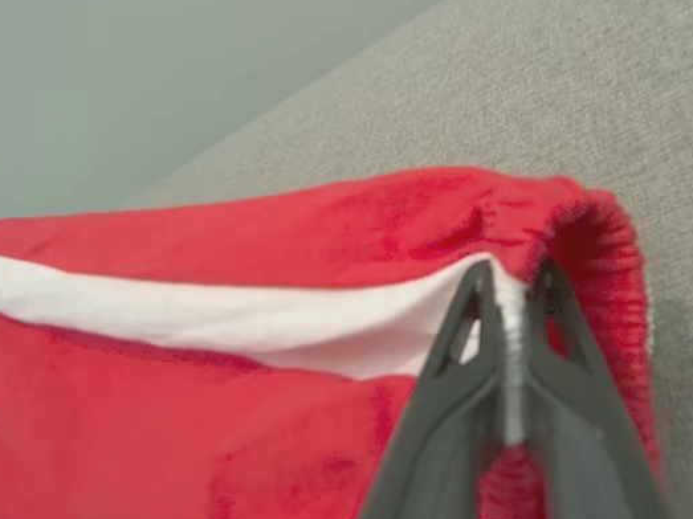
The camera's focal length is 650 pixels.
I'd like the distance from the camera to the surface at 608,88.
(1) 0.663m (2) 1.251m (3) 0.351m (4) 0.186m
(4)
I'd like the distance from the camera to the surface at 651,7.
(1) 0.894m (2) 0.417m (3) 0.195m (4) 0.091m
(3)
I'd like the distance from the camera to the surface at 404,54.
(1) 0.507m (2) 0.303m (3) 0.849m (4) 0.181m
(2)
